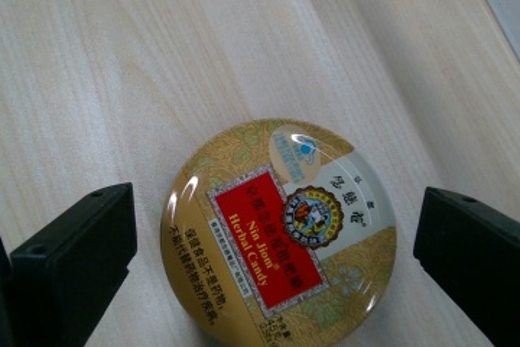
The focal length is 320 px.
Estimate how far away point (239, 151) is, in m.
0.095
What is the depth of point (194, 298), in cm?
9.1
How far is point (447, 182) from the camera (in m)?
0.116
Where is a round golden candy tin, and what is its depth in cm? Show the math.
Pixel: (280, 230)
Edge pixels: (161, 232), (393, 232)
Size in pixels = 393 - 161 = 232 px
Real size ≈ 6.9 cm
Distance = focal length · real size / size in pixels = 320 · 6.9 / 232 = 9.5 cm
